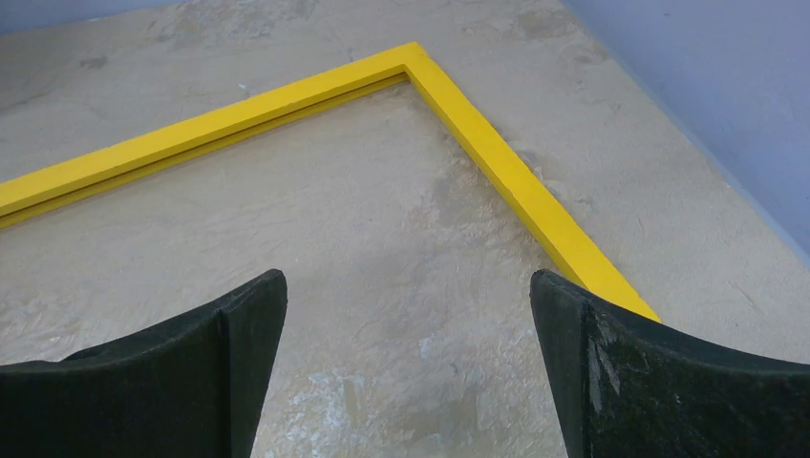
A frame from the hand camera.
The along-axis distance from the fingertips to the yellow strip at 91,174 works out to 11.0cm.
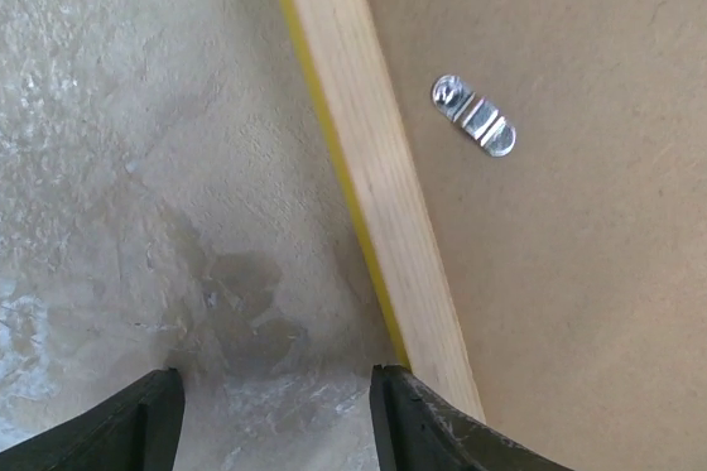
The along-axis distance from the fingertips to the yellow strip at 323,111 works out to 3.6cm.
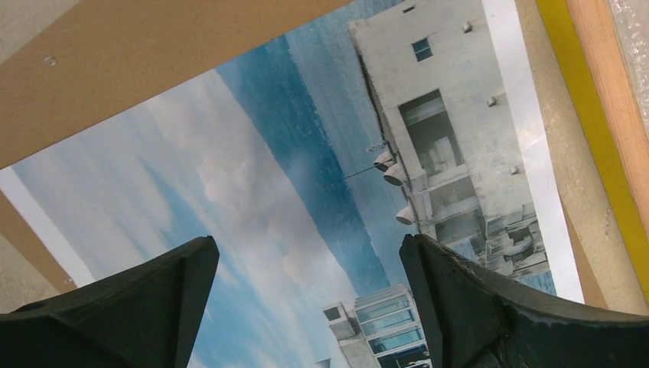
The along-axis distance from the fingertips to the yellow strip at 595,122 works out to 6.2cm.
